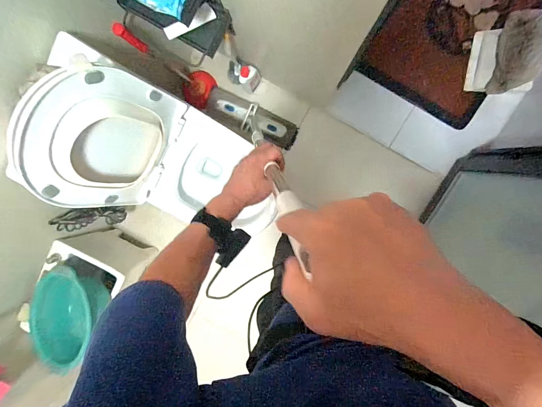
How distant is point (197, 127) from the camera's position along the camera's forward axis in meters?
1.03

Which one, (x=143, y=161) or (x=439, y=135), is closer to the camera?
(x=143, y=161)

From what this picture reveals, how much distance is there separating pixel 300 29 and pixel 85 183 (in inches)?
41.86

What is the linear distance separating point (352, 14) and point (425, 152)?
2.148ft

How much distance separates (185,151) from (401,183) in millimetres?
967

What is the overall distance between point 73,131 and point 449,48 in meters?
1.39

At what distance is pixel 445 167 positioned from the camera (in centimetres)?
125.5

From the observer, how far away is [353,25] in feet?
3.93

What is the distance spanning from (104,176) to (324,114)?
947mm

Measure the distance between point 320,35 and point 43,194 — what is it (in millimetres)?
1190

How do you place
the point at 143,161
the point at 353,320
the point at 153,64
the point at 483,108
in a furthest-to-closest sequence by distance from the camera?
the point at 483,108, the point at 153,64, the point at 143,161, the point at 353,320

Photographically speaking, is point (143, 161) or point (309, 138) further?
point (309, 138)

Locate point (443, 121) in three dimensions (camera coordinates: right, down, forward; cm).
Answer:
(74.6, -35.3, 123.8)

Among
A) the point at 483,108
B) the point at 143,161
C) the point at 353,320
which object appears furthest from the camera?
the point at 483,108

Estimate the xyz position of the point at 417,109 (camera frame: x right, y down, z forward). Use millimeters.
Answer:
(621, -398, 1212)

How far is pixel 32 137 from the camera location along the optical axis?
58.8 centimetres

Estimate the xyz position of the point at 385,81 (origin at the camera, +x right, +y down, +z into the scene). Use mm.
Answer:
(511, -542, 1279)

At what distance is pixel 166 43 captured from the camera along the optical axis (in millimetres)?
1072

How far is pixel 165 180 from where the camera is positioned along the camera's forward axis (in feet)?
3.42

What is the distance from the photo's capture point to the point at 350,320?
0.18 m

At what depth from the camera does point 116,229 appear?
1474 millimetres

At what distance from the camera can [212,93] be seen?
1.31m

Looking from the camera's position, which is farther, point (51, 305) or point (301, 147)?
point (301, 147)
